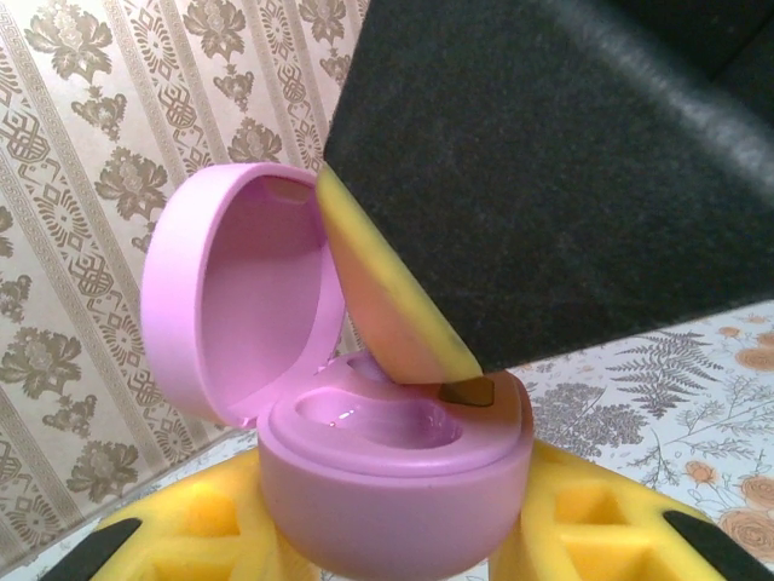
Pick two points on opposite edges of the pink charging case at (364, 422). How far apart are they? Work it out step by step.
Actual size ~ 6.0 cm
Endpoints: (160, 217), (493, 551)
Apparent size = sqrt((493 - 160)**2 + (551 - 217)**2) = 472 px
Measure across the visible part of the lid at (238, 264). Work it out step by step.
Actual size ~ 3.9 cm
Endpoints: (230, 165), (252, 423)
Apparent size = sqrt((252 - 230)**2 + (423 - 165)**2) = 259 px
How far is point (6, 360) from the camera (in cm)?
43.7
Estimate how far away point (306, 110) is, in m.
0.589
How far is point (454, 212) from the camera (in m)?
0.052
